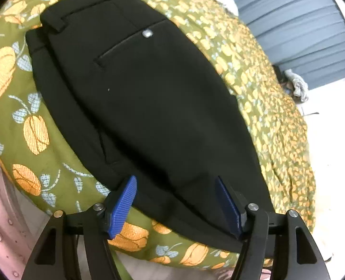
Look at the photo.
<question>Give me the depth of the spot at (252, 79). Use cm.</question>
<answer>roughly 47.4cm</answer>
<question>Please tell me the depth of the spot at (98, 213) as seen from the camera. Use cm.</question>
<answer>roughly 6.6cm</answer>
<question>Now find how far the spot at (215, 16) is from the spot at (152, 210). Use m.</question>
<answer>roughly 0.770m</answer>
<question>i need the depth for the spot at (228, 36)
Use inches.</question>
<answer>roughly 19.1in</answer>
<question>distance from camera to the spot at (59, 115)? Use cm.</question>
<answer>roughly 9.1cm</answer>
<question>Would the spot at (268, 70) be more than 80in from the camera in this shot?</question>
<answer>no</answer>
